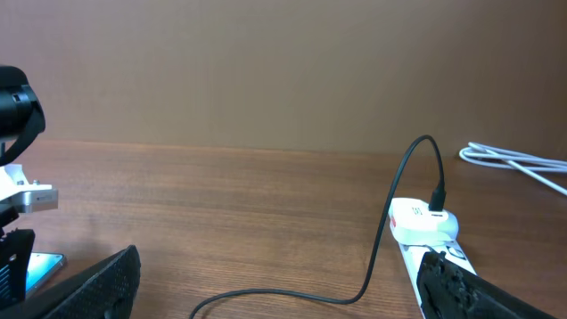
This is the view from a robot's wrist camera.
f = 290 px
Where along the depth axis is point (x=447, y=20), counting from the camera?
[1] 92.9 cm
[2] 50.9 cm
Answer:
2
How far back from the lens is point (x=352, y=134)?
[1] 297.8 cm
[2] 61.8 cm
[3] 135.7 cm
[4] 28.2 cm
Answer:
2
Compute the depth of point (x=551, y=118) in camera coordinates.
[1] 26.1 cm
[2] 56.9 cm
Answer:
2
Does point (x=107, y=134) sit beyond the 45 cm mark from the camera?
[1] No
[2] Yes
Answer:
2
Which one is closer up, point (x=318, y=232) or point (x=475, y=193)?
[1] point (x=318, y=232)
[2] point (x=475, y=193)
Answer:
1
From this vantage point, how far off is point (x=292, y=243)?
[1] 37.3 cm
[2] 74.7 cm
[3] 52.8 cm
[4] 26.3 cm
Answer:
1
